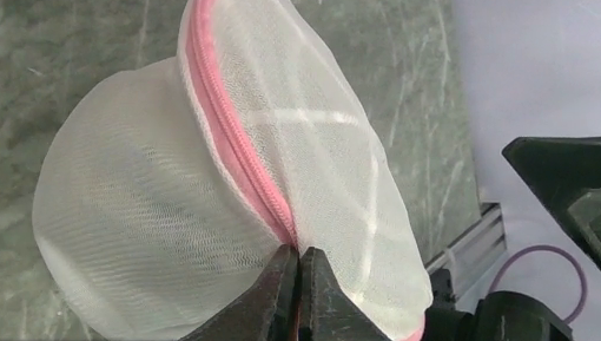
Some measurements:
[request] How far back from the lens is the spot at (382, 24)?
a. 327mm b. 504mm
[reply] b.
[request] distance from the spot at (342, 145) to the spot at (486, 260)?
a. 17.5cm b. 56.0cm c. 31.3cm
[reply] b.
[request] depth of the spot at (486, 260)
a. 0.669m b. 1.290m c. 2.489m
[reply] a.
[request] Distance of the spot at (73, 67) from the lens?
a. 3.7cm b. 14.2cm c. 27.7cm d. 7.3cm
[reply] c.
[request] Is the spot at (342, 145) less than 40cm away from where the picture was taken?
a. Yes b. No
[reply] a.
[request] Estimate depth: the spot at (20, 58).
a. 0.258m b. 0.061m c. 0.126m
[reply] a.
